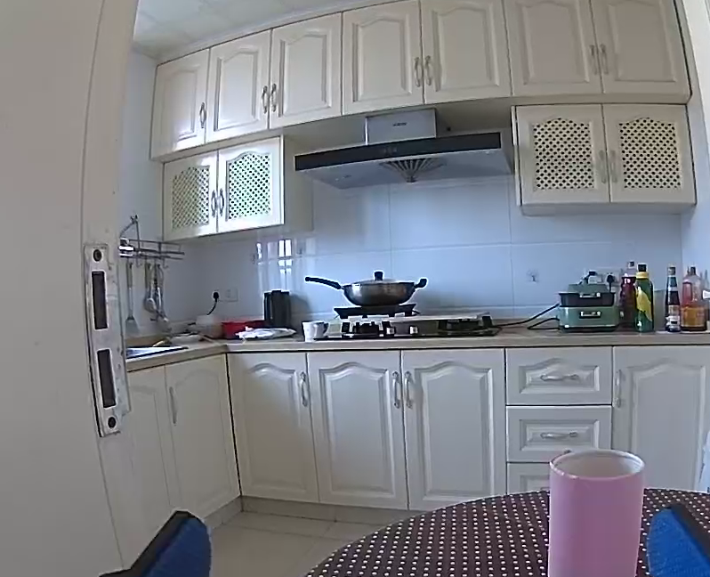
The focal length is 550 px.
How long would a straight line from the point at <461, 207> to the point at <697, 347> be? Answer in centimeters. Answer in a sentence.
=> The point at <697, 347> lies at a distance from the point at <461, 207> of about 118.8 cm.
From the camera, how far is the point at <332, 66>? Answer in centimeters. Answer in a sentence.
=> The point at <332, 66> appears at a camera distance of 228.9 cm.
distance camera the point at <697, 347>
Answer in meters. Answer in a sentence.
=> Looking through the camera, the point at <697, 347> is about 1.658 m away.
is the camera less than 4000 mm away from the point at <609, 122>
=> yes
